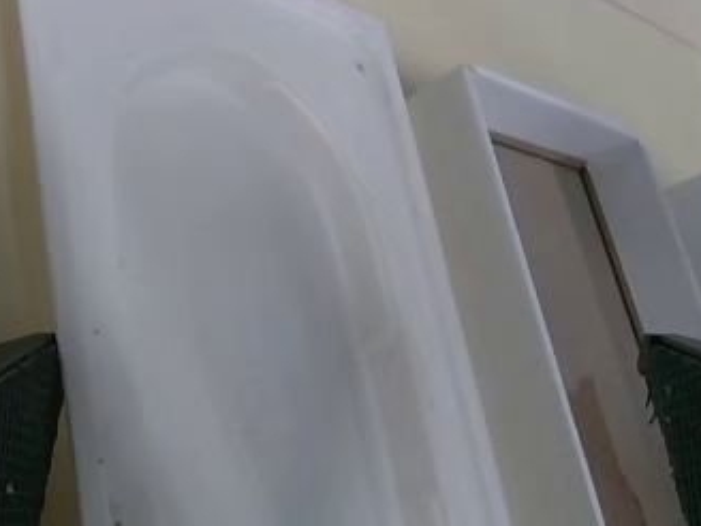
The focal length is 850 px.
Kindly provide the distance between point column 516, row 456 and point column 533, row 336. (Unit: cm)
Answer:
2.3 cm
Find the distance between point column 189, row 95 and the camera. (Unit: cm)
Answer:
14.8 cm
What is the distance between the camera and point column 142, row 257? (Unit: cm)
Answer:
12.4 cm
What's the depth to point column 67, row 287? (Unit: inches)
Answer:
4.3 in
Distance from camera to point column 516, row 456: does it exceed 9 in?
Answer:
Nope
